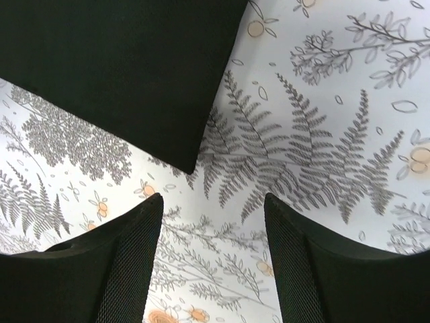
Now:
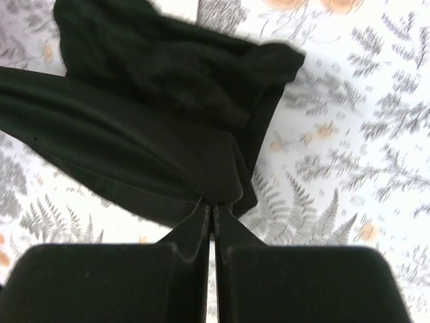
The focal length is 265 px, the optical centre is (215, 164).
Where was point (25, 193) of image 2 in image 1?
out of view
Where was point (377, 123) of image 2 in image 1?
out of view
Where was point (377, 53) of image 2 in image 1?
out of view
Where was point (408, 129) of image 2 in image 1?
out of view
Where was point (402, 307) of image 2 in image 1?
on the gripper
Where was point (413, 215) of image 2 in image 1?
out of view
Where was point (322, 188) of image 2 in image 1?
[341, 92]
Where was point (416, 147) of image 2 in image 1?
out of view
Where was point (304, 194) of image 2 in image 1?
[308, 108]
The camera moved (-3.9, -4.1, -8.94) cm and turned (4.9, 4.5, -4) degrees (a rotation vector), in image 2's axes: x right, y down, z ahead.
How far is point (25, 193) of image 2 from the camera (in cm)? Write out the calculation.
In image 1: out of view, so can't triangulate
Depth ~ 36.4 cm
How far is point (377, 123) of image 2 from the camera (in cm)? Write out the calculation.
In image 1: out of view, so can't triangulate
Depth ~ 20.3 cm
